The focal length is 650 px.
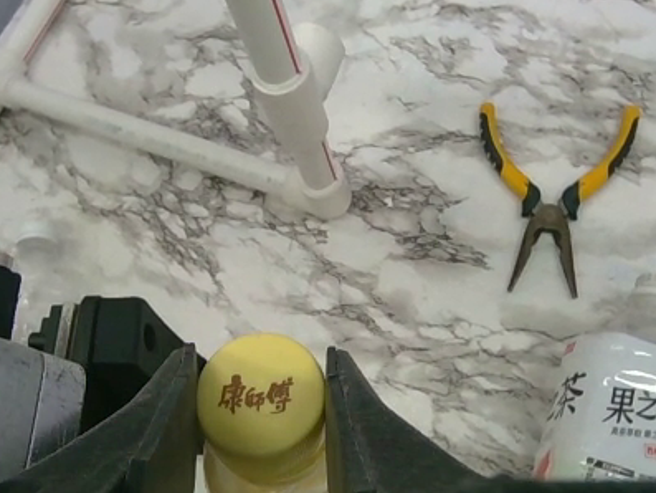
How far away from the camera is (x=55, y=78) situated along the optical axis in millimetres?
631

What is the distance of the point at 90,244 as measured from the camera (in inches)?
21.63

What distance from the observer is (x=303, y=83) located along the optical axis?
350 mm

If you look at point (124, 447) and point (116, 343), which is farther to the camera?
point (116, 343)

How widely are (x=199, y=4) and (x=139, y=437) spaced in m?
0.603

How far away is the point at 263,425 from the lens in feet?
0.428

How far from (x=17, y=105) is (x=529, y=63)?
0.462 meters

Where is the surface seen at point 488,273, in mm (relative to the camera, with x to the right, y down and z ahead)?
(114, 20, 469)

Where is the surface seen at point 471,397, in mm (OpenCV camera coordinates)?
(97, 103, 439)

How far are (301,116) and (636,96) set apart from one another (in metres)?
0.278

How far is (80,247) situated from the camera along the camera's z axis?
0.551m

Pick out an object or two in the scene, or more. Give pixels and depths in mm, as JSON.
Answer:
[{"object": "yellow cap", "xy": [260, 399], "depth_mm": 133}]

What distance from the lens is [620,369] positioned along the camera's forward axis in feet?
1.172

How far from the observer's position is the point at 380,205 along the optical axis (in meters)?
0.507

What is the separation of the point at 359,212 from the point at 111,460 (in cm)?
43.2

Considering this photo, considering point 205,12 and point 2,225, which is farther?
point 205,12

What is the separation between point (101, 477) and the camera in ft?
0.251

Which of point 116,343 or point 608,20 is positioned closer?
point 116,343
